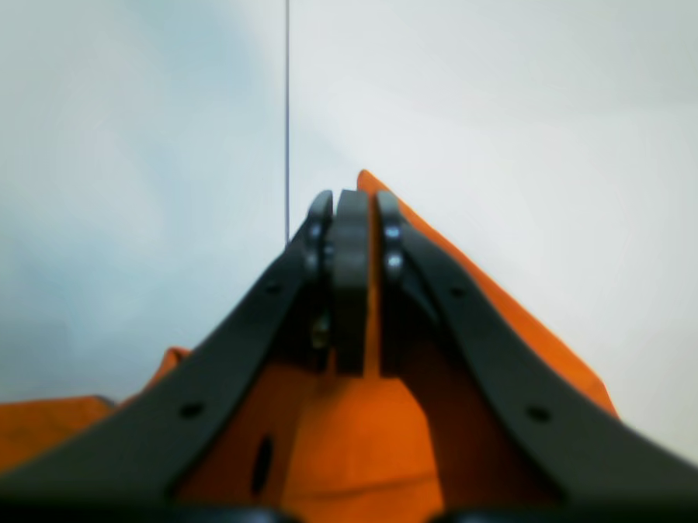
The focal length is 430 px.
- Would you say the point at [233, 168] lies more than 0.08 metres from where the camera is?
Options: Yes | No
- Yes
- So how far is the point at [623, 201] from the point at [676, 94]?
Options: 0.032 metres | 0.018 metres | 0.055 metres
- 0.055 metres
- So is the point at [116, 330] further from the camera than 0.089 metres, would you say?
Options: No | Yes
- Yes
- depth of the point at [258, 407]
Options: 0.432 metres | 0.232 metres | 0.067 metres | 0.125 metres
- 0.067 metres
